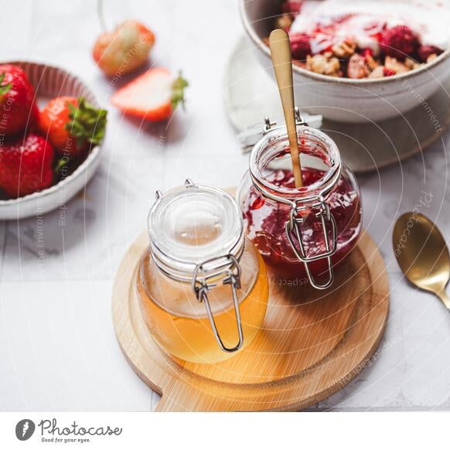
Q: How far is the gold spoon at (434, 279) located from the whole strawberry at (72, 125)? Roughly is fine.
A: 23 centimeters
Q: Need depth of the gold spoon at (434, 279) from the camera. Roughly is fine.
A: 62 centimeters
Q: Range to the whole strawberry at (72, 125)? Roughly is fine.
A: 65 centimeters
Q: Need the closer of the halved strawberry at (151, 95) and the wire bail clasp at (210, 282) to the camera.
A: the wire bail clasp
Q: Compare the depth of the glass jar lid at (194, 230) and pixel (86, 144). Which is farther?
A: pixel (86, 144)
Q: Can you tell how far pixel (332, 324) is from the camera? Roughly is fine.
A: 60 centimeters
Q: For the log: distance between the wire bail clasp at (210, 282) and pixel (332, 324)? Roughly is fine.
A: 9 centimeters
